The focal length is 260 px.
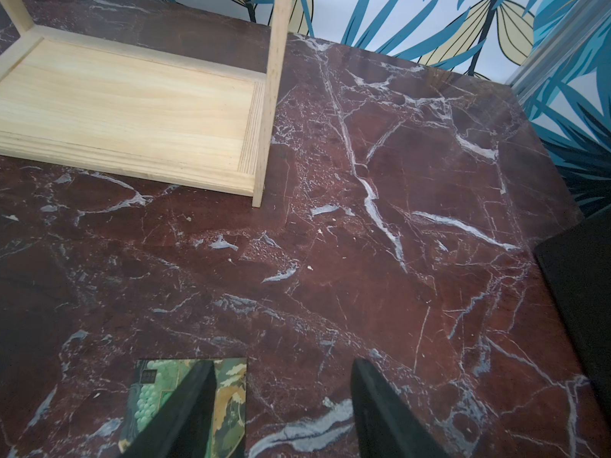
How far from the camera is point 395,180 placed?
0.331 meters

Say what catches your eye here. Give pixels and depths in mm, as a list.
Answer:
- green-and-gold tea bag (147, 397): 168 mm

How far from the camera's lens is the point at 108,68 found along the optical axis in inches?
10.96

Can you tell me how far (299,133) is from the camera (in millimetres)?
331

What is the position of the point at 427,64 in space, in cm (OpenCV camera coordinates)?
(24.1, -30.7, 53.5)

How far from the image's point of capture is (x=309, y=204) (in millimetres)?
282

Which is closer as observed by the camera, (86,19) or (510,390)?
(510,390)

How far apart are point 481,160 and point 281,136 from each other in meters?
0.289

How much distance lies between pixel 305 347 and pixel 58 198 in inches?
10.08

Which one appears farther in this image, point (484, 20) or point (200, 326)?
point (484, 20)

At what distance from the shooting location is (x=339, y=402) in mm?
201

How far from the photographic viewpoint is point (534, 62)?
0.516 m

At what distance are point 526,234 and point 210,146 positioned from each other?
1.259 feet

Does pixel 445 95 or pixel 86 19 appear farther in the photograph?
pixel 445 95

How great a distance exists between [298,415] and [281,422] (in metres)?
0.013

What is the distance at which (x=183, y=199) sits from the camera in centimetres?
24.8

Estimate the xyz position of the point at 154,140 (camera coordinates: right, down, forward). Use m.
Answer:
(-0.155, -0.084, 0.247)

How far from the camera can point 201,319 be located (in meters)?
0.202
